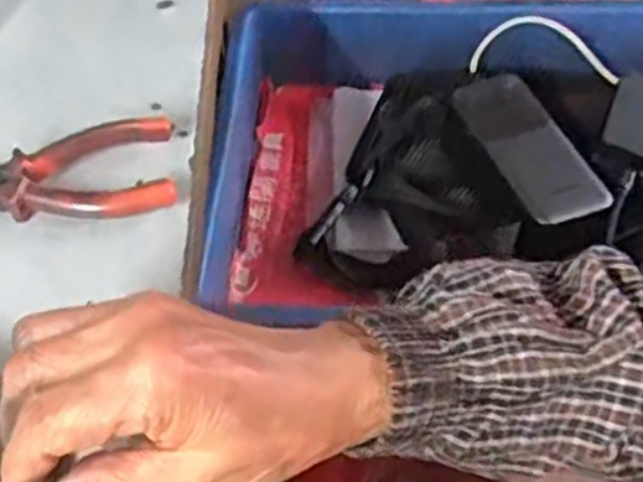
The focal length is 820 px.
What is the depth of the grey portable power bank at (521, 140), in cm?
54.3
